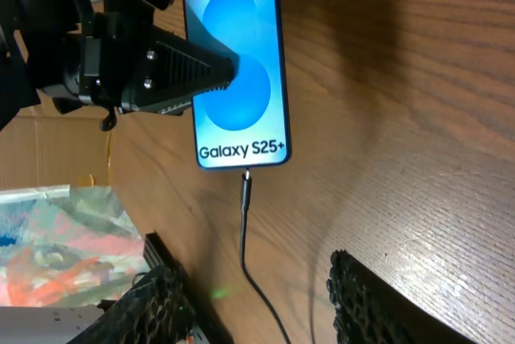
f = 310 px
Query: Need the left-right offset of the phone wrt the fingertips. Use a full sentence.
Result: Centering the tool tip on the phone calls for a sideways translation of 5 mm left.
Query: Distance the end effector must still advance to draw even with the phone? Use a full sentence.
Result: The forward offset of the phone from the gripper's fingertips along the tool axis is 167 mm.
